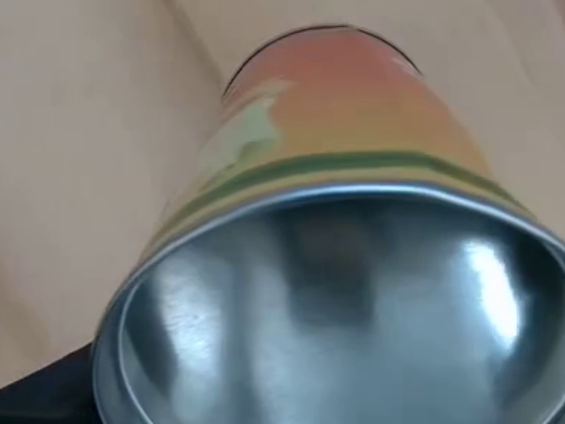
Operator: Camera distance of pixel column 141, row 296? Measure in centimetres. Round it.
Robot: 7 centimetres
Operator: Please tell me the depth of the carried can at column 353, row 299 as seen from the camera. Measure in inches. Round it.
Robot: 3 inches
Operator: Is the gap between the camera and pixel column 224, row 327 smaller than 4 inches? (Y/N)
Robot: Y
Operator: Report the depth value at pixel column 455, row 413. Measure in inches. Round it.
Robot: 3 inches
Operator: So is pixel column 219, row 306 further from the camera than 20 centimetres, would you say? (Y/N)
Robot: N
